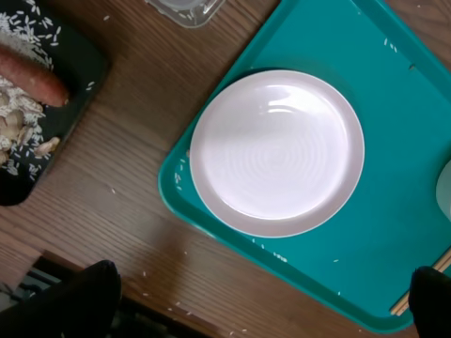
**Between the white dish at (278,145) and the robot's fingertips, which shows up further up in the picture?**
the white dish at (278,145)

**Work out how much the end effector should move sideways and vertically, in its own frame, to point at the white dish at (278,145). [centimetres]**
1.3 right and 5.2 down

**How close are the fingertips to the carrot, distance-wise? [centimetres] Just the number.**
28.9

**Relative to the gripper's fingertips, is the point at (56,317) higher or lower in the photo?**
lower

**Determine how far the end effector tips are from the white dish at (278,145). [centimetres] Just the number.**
24.9

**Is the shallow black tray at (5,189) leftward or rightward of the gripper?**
left

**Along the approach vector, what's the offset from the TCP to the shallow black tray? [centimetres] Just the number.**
20.1

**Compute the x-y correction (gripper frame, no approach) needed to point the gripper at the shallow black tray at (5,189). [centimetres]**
27.1 left and 8.3 down

